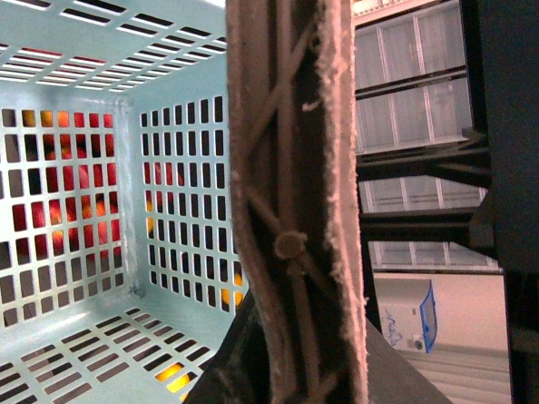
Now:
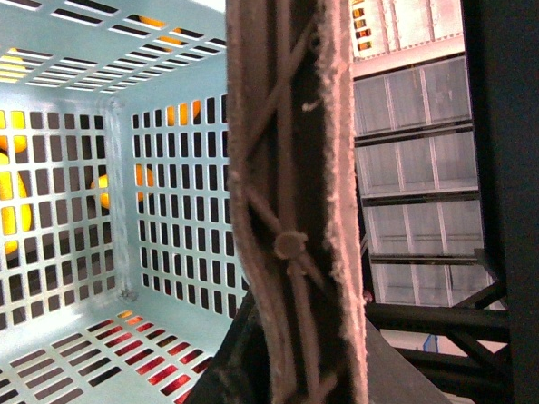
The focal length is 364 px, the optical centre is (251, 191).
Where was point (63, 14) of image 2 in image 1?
[72, 14]
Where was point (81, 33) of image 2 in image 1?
[86, 32]
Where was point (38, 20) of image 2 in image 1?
[48, 20]
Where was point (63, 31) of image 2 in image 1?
[68, 30]
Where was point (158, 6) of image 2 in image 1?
[163, 6]
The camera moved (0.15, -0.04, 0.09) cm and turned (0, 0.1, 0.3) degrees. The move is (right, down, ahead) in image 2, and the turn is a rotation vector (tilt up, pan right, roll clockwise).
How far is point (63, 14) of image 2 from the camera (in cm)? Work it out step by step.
Match in image 1: (72, 14)
Lens distortion: small
Without the rotation = (72, 14) rotated by (0, -0.1, -0.3) degrees = (70, 15)
Parallax in x = 70 - 63 = 7 px, too small to triangulate
Estimated depth: about 17.6 cm
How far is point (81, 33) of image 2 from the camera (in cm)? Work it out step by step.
Match in image 1: (86, 32)
Lens distortion: small
Without the rotation = (86, 32) rotated by (0, -0.1, -0.3) degrees = (84, 33)
Parallax in x = 84 - 81 = 3 px, too small to triangulate
Estimated depth: about 19.7 cm
